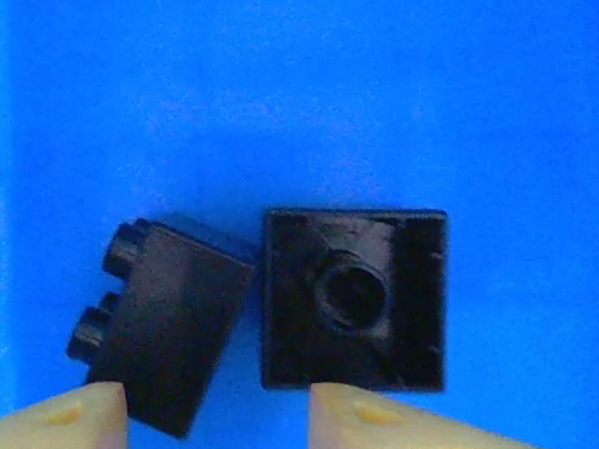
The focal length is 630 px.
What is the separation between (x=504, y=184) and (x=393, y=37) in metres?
0.038

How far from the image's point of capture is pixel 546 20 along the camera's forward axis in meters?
0.137

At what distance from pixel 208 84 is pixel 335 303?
52 millimetres

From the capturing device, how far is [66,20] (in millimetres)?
127

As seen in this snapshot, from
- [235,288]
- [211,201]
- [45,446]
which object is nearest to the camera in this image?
[45,446]

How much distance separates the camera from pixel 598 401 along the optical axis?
14.3 cm

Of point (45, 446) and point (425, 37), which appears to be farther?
point (425, 37)

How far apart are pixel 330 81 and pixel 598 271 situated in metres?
0.068

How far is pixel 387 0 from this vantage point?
5.24 inches

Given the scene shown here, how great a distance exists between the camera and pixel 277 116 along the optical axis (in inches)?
5.22

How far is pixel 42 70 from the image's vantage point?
12.7cm

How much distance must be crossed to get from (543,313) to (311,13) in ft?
0.260

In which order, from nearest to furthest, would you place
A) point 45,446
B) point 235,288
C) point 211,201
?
point 45,446, point 235,288, point 211,201

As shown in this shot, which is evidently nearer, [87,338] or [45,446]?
[45,446]

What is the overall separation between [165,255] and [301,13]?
0.201 feet

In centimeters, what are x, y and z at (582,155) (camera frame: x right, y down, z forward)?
(5.8, -1.5, 13.9)

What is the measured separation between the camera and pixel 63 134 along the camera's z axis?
0.128 meters

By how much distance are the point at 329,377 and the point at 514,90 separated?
0.071 m

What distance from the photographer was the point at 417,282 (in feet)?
0.391

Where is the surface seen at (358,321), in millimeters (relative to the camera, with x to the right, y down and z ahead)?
(10, 17, 116)

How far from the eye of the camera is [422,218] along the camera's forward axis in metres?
0.114

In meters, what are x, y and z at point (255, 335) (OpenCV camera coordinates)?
(-0.010, 0.023, 0.135)

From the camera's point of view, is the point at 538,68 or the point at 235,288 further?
the point at 538,68
